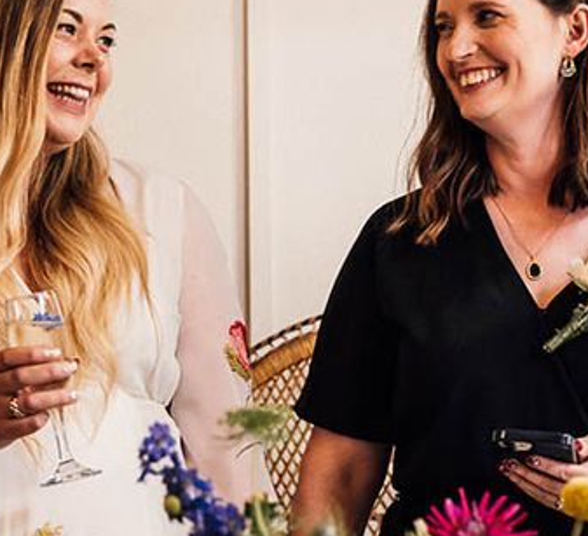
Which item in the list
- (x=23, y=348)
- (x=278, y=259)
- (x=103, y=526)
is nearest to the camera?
(x=23, y=348)

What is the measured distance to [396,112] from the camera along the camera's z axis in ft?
10.9

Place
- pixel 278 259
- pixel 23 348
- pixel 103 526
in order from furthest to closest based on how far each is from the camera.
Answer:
1. pixel 278 259
2. pixel 103 526
3. pixel 23 348

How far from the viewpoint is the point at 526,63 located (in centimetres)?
213

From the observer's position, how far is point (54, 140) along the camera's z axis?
89.1 inches

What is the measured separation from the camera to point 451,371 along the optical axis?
6.65ft

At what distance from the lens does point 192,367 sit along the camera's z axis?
2316 mm

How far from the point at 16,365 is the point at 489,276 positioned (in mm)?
625

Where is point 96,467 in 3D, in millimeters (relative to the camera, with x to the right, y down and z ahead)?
(-237, 239, 2076)

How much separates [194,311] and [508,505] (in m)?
0.53

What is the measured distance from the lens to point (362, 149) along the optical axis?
3299 millimetres

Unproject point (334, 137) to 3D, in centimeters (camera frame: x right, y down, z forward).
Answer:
(8, -25, 328)

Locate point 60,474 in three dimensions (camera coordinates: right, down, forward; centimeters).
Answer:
(-27, 24, 199)

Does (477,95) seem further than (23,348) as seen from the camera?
Yes

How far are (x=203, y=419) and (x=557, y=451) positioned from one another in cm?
63

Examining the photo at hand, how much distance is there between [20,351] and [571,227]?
0.75 meters

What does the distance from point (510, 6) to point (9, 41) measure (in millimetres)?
647

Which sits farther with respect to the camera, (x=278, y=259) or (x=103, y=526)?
(x=278, y=259)

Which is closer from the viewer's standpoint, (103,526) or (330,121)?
(103,526)

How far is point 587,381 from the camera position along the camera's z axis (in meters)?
2.01

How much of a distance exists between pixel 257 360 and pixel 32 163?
87 centimetres

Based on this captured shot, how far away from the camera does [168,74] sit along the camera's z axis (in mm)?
3212

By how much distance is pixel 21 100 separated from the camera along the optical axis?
221 cm
